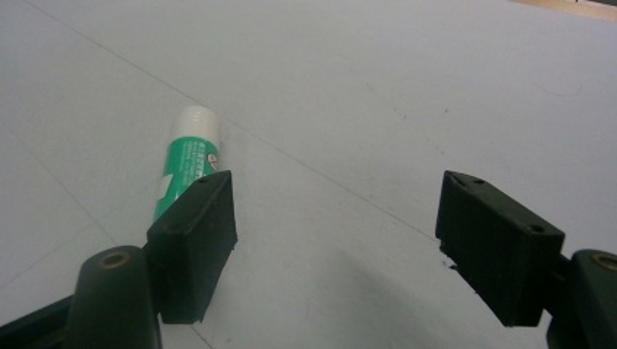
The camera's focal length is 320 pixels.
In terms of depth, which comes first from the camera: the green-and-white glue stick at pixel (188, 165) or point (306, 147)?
green-and-white glue stick at pixel (188, 165)
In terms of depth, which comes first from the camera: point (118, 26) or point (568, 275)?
point (568, 275)
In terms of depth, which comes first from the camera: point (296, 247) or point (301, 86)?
point (296, 247)
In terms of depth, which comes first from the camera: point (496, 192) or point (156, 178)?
point (496, 192)
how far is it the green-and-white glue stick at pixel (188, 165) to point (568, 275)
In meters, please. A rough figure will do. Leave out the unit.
0.14
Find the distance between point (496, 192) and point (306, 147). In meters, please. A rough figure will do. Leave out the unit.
0.12
